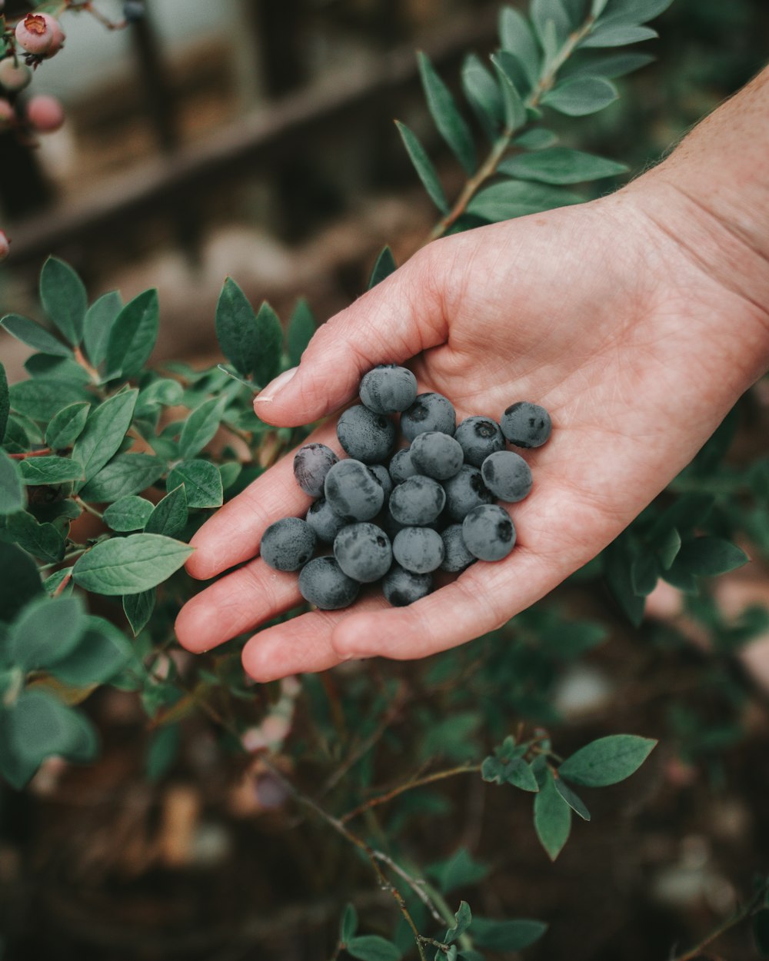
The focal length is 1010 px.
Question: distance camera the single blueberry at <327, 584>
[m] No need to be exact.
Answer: 0.26 m.

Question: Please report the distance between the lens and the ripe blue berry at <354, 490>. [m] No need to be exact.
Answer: 0.26 m.

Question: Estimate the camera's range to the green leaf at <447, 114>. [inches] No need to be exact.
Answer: 11 in.

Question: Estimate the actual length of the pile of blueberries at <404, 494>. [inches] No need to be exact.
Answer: 3 in.

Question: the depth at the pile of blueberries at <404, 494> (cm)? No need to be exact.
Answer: 27 cm.

